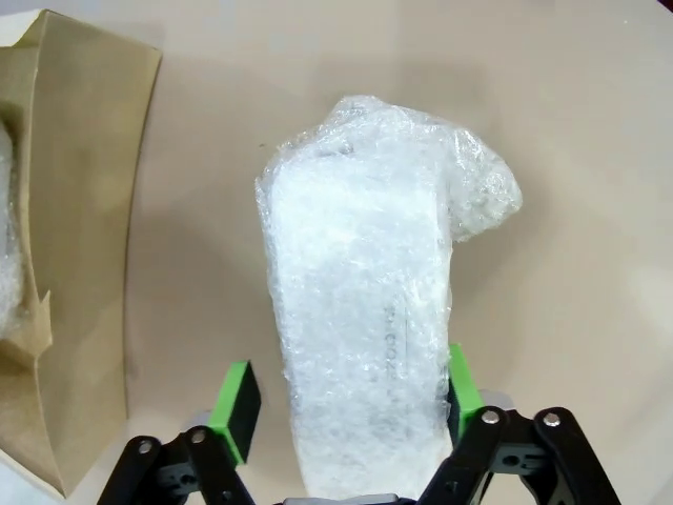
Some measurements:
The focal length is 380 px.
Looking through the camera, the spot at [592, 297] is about 7.1 in away.
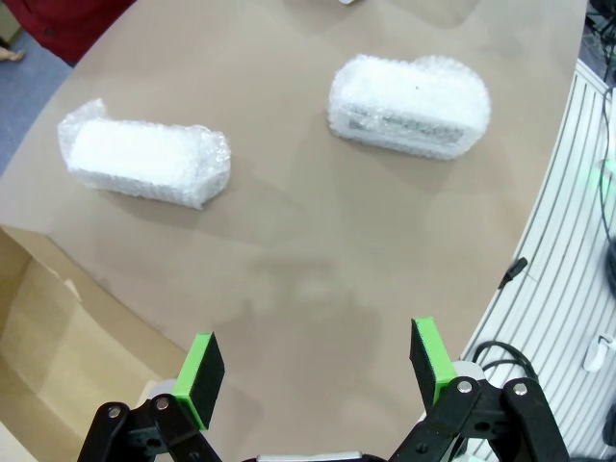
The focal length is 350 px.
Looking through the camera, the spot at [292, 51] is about 14.6 in away.
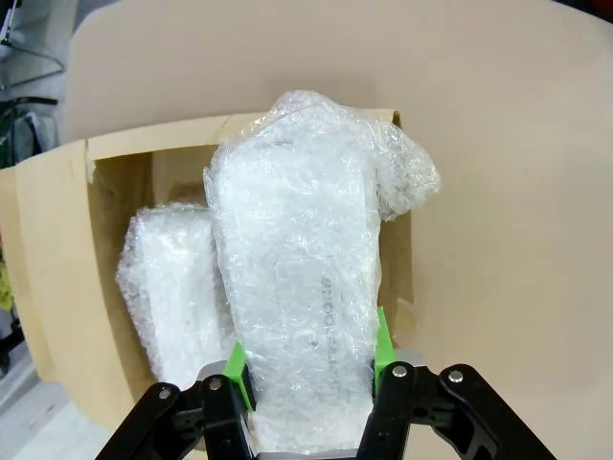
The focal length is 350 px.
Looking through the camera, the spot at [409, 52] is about 9.1 in away.
